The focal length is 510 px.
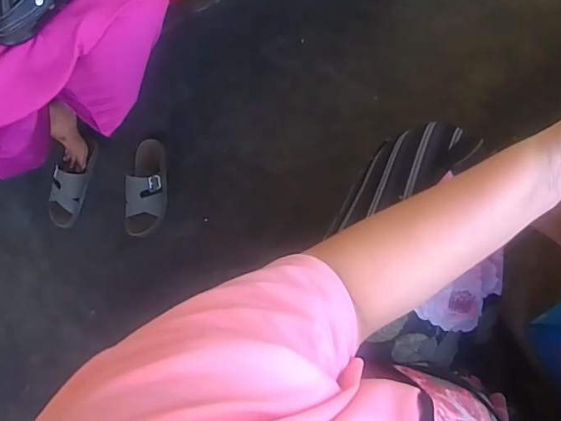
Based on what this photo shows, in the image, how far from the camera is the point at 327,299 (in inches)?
13.27

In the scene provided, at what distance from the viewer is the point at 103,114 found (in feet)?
3.124

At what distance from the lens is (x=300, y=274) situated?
1.152 feet

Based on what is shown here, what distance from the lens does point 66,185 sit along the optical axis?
119.3cm

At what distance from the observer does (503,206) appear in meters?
0.363

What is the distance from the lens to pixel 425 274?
376 millimetres

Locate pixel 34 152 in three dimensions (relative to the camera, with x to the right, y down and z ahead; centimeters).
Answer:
(-50.7, -10.4, 96.7)

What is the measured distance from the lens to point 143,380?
203 mm

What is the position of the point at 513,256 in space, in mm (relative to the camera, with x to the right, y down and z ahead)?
(448, 102, 924)

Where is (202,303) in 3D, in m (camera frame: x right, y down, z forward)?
(-0.044, 0.054, 0.289)

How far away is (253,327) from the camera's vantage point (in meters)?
0.266

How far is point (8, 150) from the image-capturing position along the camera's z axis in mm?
868
